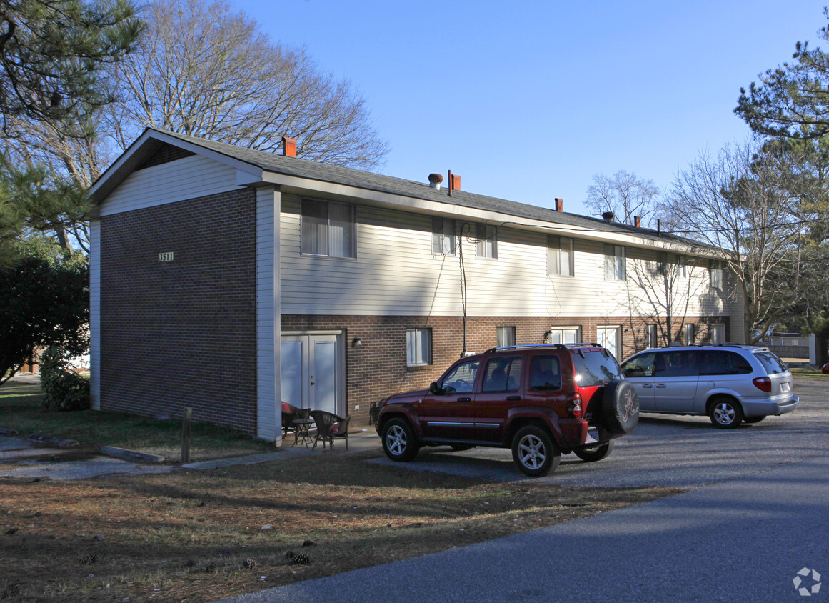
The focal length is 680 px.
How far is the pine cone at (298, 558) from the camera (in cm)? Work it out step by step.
Opposite edges: (286, 556), (310, 560)
Real size ~ 20.7 cm
Apparent size = sqrt((310 - 286)**2 + (560 - 556)**2) = 24 px
Distance from the camera = focal length * real size / apparent size = 680 * 20.7 / 24 = 586.5 cm
